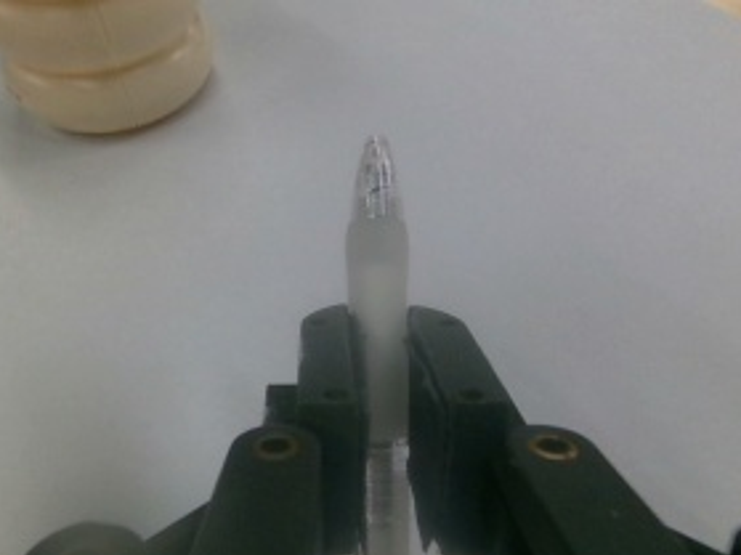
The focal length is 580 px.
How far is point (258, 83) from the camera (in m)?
0.300
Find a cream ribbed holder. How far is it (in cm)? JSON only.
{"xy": [110, 59], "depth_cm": 24.3}
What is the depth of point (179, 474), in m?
0.183
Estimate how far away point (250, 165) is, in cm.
26.4
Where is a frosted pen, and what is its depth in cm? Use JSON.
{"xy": [391, 362], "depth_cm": 8.9}
